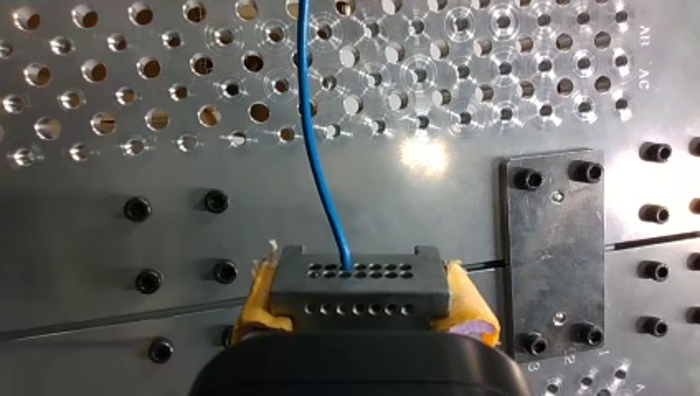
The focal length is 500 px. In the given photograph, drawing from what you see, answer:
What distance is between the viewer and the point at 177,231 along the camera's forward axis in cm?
20.7

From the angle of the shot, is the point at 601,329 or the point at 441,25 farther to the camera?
the point at 601,329

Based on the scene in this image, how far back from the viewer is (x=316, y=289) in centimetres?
11.4

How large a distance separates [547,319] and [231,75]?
0.605 feet

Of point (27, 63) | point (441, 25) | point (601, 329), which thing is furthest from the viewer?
point (601, 329)

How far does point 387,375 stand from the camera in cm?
7.6

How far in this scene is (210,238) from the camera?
210mm

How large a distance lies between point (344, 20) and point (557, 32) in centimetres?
9.8

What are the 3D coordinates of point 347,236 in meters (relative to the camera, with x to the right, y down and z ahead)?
(-0.002, 0.011, 0.222)

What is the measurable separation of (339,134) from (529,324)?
13.0cm

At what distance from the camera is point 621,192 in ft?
0.808

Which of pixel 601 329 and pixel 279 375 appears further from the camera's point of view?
pixel 601 329

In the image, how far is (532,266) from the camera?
9.34 inches

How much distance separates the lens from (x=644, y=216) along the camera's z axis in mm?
251

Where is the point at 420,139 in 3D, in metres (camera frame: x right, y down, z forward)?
(0.030, -0.032, 0.222)

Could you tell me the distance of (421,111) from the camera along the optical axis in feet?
0.721

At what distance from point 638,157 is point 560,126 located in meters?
0.046

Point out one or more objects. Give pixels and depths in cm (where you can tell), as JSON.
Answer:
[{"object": "dark connector", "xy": [360, 278], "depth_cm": 11.9}, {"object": "perforated table", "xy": [99, 215], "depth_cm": 20.0}, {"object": "blue cable", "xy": [312, 144]}]
